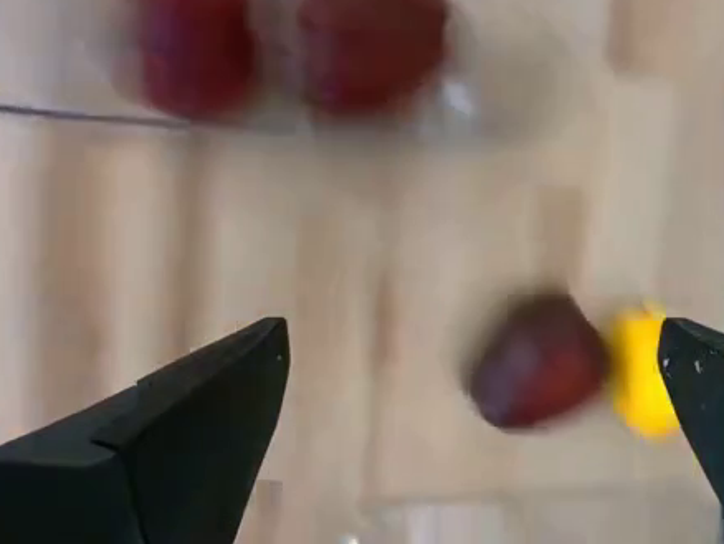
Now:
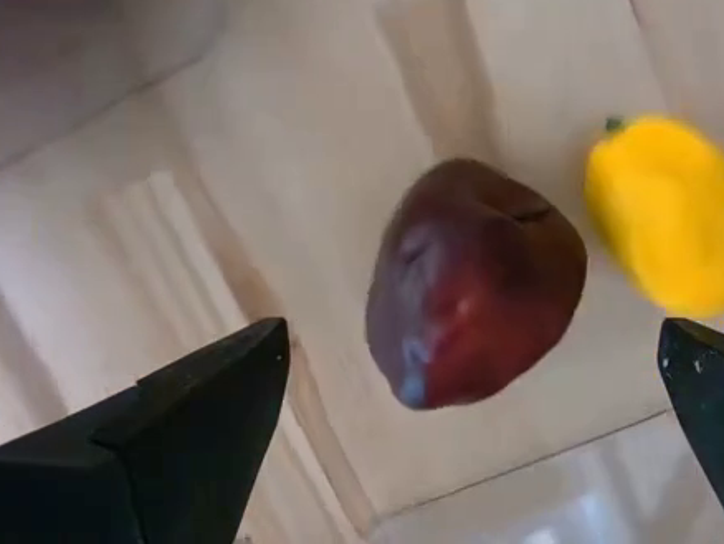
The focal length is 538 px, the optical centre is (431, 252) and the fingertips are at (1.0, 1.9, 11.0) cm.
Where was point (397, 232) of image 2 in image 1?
[526, 311]
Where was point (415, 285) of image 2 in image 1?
[531, 350]
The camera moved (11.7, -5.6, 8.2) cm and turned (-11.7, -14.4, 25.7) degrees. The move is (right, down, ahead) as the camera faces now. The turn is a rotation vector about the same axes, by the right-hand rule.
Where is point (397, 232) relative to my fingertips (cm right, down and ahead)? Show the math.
Match in image 1: (526, 311)
Lens distortion: small
With the camera's turn undone = (526, 311) rotated by (11.7, 14.4, -25.7) degrees = (665, 121)
Parallax in x = 665 − 397 = 268 px
Pixels from centre = 665 − 431 = 234 px
Depth = (focal length × move right − pixels from centre × move ahead) / parallax = (538 × 11.7 − 234 × 8.2) / 268 = (6294.6 − 1918.8) / 268 = 4375.8 / 268 = 16.3 cm
Right of the camera = (x − centre x) × depth / focal length = (397 − 431) × 16.3 / 538 = -1.0 cm
Down from the camera = (y − centre y) × depth / focal length = (232 − 252) × 16.3 / 538 = -0.6 cm
From the fingertips = (right, down, depth) − fingertips = (-1.0, -0.6, 16.3) − (1.0, 1.9, 11.0) = (-2.0, -2.5, 5.3) cm
Between the fingers? no
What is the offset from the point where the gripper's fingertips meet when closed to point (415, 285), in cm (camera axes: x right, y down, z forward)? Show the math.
Match in image 1: (531, 350)
Lens distortion: small
With the camera's turn undone = (531, 350) rotated by (11.7, 14.4, -25.7) degrees = (687, 157)
Parallax in x = 687 − 415 = 272 px
Pixels from centre = 687 − 431 = 256 px
Depth = (focal length × move right − pixels from centre × move ahead) / parallax = (538 × 11.7 − 256 × 8.2) / 272 = (6294.6 − 2099.2) / 272 = 4195.4 / 272 = 15.4 cm
Right of the camera = (x − centre x) × depth / focal length = (415 − 431) × 15.4 / 538 = -0.5 cm
Down from the camera = (y − centre y) × depth / focal length = (285 − 252) × 15.4 / 538 = 0.9 cm
From the fingertips = (right, down, depth) − fingertips = (-0.5, 0.9, 15.4) − (1.0, 1.9, 11.0) = (-1.5, -1.0, 4.4) cm
Between the fingers? no
